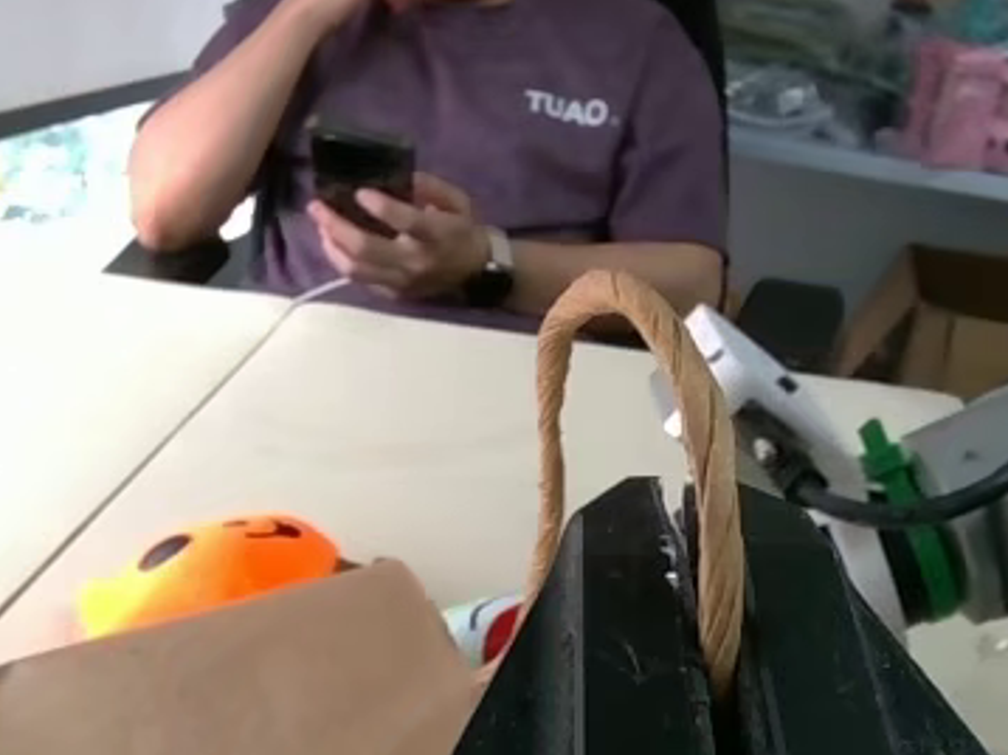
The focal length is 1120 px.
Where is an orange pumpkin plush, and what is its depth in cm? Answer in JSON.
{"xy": [206, 567], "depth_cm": 33.9}
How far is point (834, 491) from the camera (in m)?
0.305
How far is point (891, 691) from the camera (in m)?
0.067
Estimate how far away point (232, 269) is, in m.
1.048
